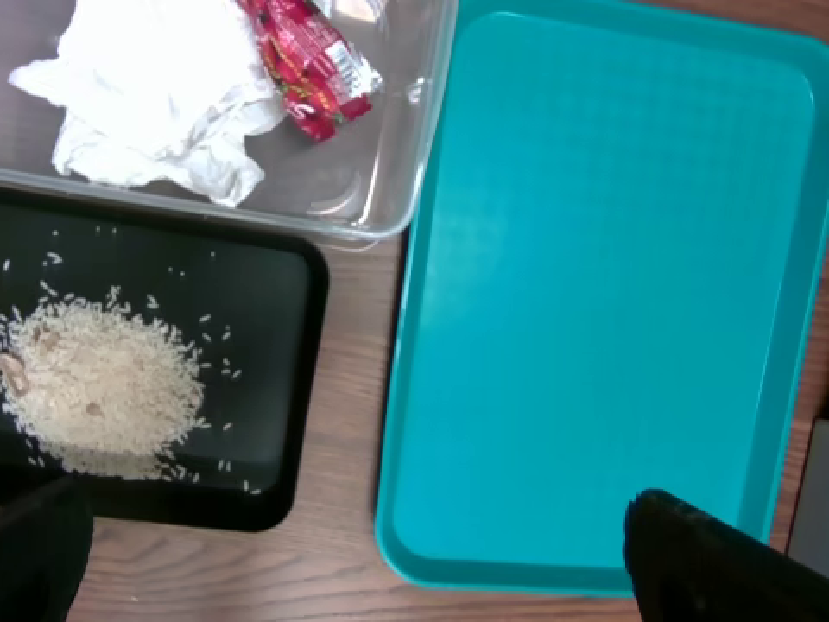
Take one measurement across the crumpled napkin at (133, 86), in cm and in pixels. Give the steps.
Actual size ≈ 15.5 cm
Edge pixels: (23, 66), (283, 113)
Size in the image = √((283 - 23)² + (113 - 66)²) = 264 px
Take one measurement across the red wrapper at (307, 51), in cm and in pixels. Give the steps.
Actual size ≈ 5.2 cm
Edge pixels: (271, 78), (337, 30)
Size in the image = √((337 - 271)² + (78 - 30)²) = 82 px
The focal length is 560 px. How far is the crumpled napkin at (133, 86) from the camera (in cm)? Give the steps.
Distance = focal length × actual size / size in the image = 560 × 15.5 / 264 = 32.9 cm
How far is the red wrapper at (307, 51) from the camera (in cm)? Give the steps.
Distance = focal length × actual size / size in the image = 560 × 5.2 / 82 = 35.5 cm
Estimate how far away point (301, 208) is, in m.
0.368
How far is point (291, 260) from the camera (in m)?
0.375
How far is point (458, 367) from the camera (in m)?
0.396
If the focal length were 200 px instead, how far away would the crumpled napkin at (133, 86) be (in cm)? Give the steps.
Distance = focal length × actual size / size in the image = 200 × 15.5 / 264 = 11.7 cm
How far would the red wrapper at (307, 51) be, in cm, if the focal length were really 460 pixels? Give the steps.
Distance = focal length × actual size / size in the image = 460 × 5.2 / 82 = 29.2 cm
